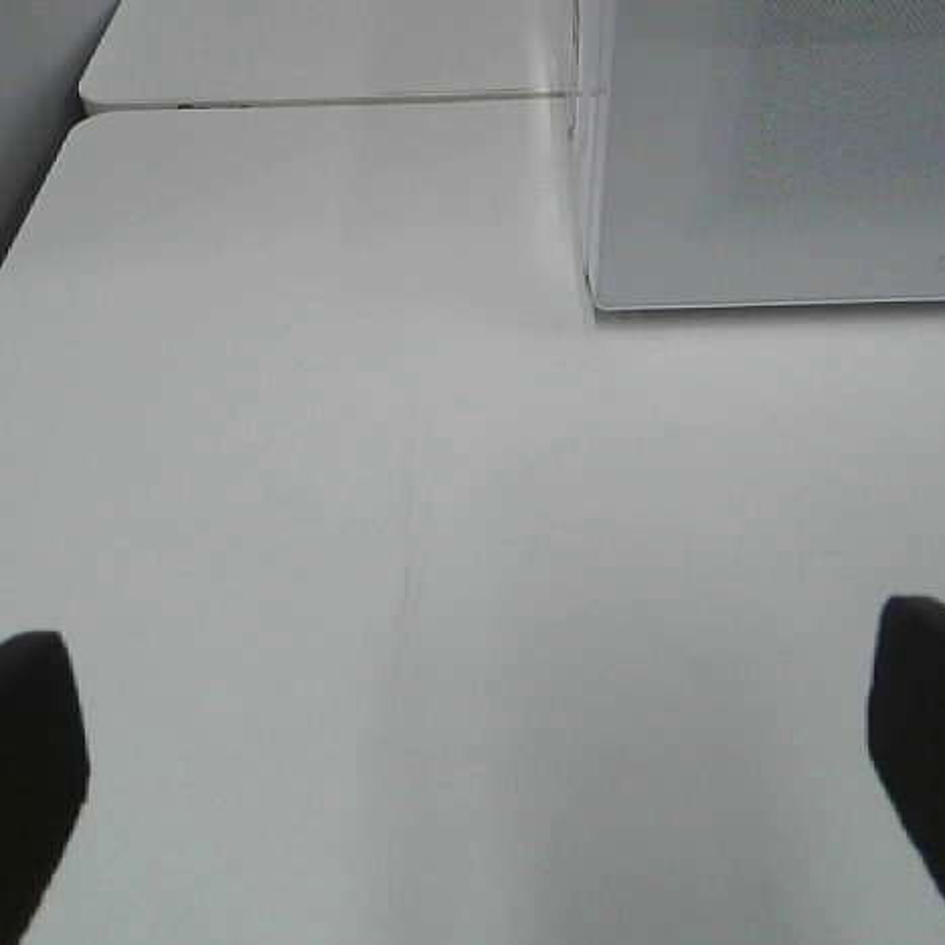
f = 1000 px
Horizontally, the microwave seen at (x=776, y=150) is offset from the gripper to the right.
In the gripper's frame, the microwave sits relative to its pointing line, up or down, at three centimetres up.
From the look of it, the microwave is forty-five centimetres from the camera.
